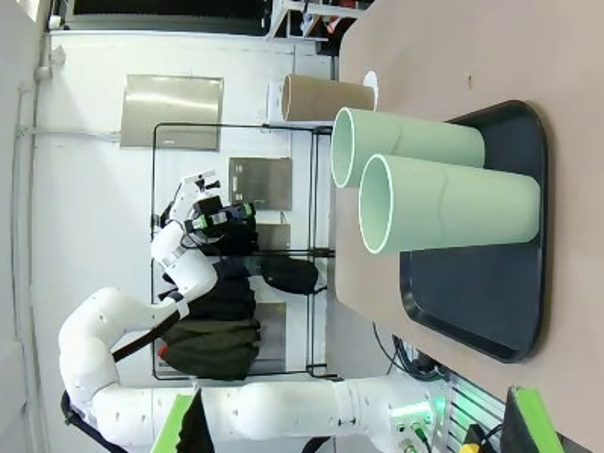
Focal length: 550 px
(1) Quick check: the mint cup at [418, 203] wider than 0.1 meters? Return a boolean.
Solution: false
